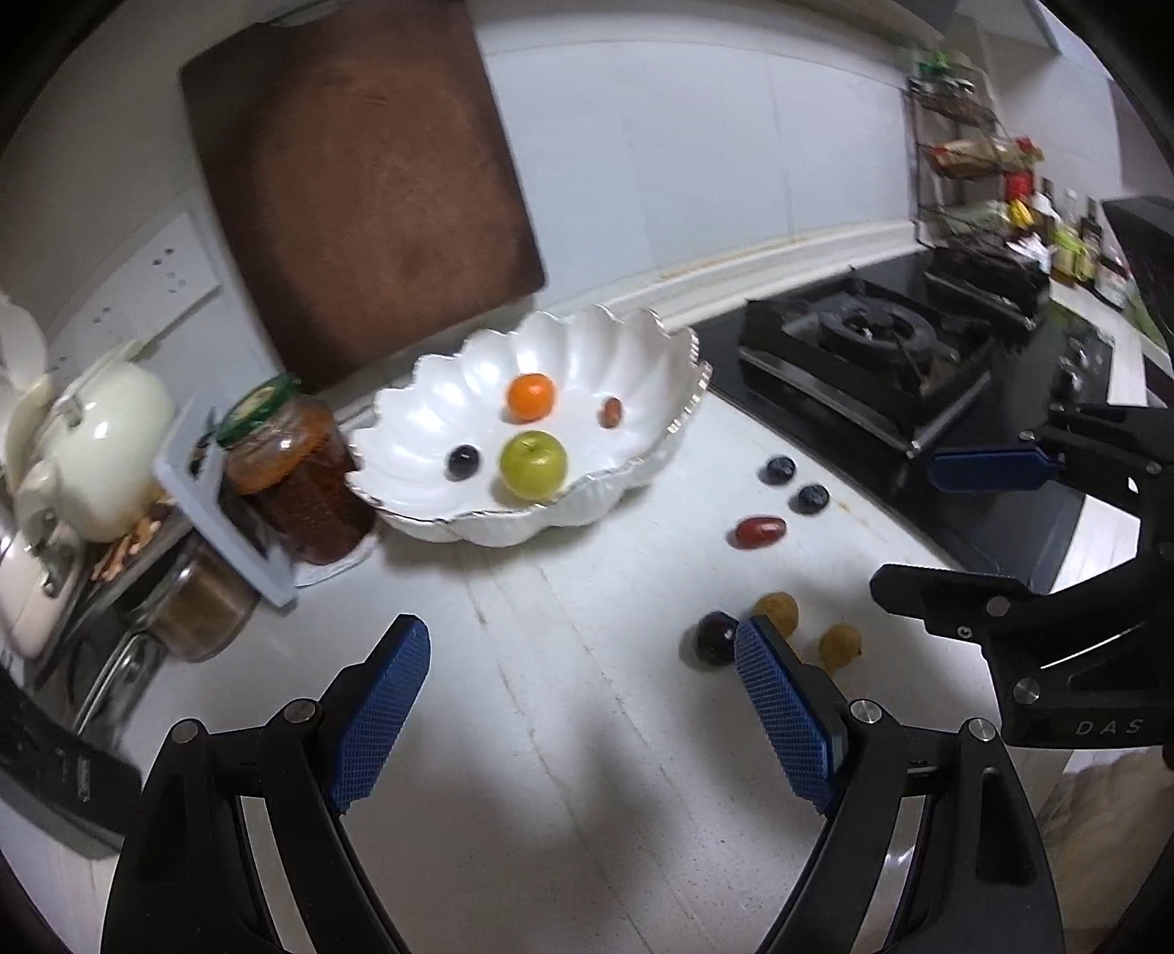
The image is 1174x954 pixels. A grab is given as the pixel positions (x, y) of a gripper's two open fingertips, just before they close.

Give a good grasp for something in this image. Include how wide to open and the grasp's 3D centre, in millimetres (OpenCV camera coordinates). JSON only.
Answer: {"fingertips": [[811, 479], [814, 527]], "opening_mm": 42, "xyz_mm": [151, 2, 267]}

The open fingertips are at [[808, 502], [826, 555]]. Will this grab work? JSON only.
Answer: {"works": false, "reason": "misses"}

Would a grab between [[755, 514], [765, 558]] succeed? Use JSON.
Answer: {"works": true}

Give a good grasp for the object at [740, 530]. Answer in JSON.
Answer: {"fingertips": [[721, 542], [798, 532]]}

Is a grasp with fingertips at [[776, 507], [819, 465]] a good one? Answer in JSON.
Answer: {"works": false, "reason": "slips"}

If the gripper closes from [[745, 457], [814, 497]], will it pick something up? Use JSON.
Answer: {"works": false, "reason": "blocked"}

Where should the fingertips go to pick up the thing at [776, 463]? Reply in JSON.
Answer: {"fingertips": [[753, 488], [806, 460]]}

